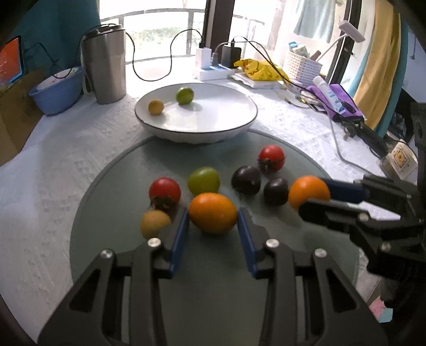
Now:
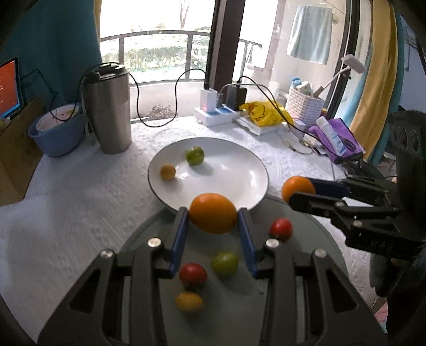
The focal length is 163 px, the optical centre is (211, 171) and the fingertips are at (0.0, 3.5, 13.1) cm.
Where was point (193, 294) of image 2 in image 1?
[160, 212]
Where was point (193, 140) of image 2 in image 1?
[184, 85]
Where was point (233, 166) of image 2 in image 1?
[223, 106]
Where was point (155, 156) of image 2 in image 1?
[144, 96]
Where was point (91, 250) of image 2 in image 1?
[71, 180]
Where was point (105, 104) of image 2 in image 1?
[102, 56]
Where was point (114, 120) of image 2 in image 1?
[109, 71]
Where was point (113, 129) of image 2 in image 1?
[108, 80]
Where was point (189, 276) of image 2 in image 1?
[158, 190]
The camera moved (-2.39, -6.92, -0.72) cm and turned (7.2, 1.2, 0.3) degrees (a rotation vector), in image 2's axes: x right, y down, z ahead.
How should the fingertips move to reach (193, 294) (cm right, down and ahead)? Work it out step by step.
Same point in image 1: (160, 212)
Lens distortion: too large to triangulate
Depth by eye ≈ 11.9 cm
Right of the camera ≈ -1.7 cm
Down from the camera ≈ 11.4 cm
From the fingertips = (right, down, depth) - fingertips = (-1.7, 11.4, 11.9) - (0.0, 3.5, 13.1) = (-1.7, 7.9, -1.2) cm
If I closed now, would that point be between the fingertips? no
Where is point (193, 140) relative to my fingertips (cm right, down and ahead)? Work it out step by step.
Same point in image 1: (184, 85)
Lens distortion: too large to triangulate
Depth by eye ≈ 29.8 cm
Right of the camera = (x - centre x) × depth / focal length = (193 - 211) × 29.8 / 163 = -3.3 cm
Down from the camera = (y - centre y) × depth / focal length = (140 - 171) × 29.8 / 163 = -5.7 cm
From the fingertips = (right, down, depth) - fingertips = (-3.3, -5.7, 29.8) - (0.0, 3.5, 13.1) = (-3.3, -9.2, 16.7) cm
If I closed now, would that point be between the fingertips? no
